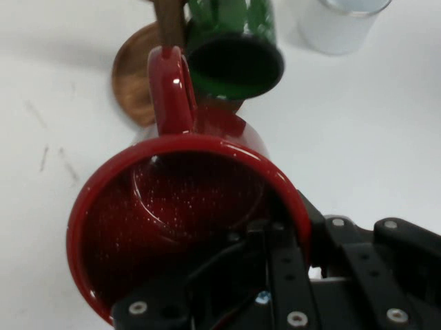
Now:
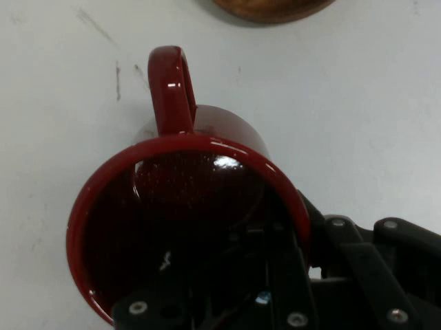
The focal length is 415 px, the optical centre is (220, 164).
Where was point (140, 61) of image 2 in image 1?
[65, 145]
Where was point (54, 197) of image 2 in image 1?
out of view
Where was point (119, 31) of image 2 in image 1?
[54, 122]
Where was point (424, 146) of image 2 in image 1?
hidden
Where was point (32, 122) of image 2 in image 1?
out of view
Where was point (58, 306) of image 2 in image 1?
out of view
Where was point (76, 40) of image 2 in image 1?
[19, 122]
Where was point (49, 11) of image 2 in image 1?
[3, 97]
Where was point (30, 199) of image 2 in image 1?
out of view
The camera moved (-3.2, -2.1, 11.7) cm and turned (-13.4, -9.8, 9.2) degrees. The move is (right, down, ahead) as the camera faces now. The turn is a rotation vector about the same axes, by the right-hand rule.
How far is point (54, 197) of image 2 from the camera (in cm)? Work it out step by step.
Match in image 1: out of view, so can't triangulate
Estimated depth ≈ 32.8 cm
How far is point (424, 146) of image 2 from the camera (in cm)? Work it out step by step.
Match in image 1: hidden, so can't triangulate
Estimated depth ≈ 31.1 cm
